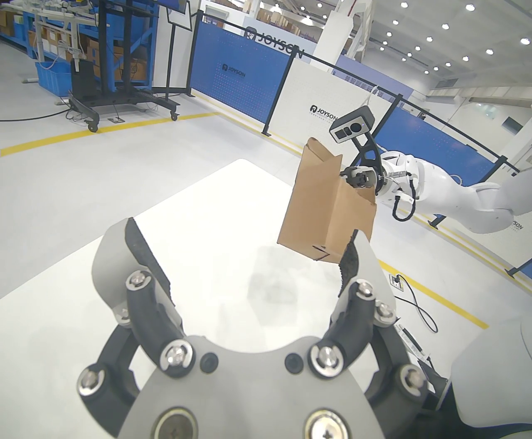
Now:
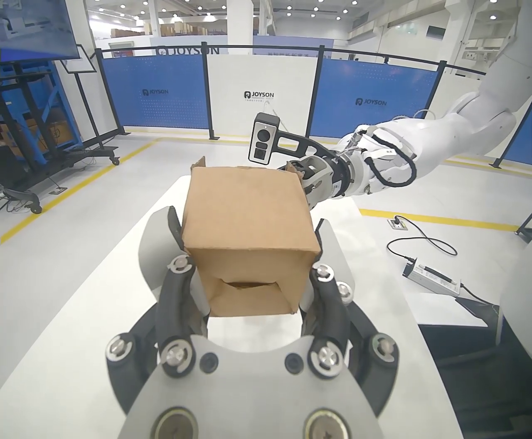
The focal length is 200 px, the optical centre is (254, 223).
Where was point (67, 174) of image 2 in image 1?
[129, 109]
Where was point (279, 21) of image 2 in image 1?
[370, 51]
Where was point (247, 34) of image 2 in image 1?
[335, 51]
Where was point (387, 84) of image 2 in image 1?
[444, 155]
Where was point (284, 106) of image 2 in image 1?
hidden
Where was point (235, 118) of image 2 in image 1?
[293, 124]
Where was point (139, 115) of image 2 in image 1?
[209, 85]
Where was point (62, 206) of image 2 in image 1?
[115, 135]
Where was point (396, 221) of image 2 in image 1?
[396, 279]
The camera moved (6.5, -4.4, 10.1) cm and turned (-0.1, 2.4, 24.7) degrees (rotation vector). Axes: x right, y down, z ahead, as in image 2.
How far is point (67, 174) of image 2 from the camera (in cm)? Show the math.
In image 1: (129, 109)
Lens distortion: too large to triangulate
Depth by eye ≈ 202.7 cm
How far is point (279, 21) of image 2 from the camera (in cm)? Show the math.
In image 1: (370, 51)
Lens distortion: too large to triangulate
Depth by eye ≈ 468.2 cm
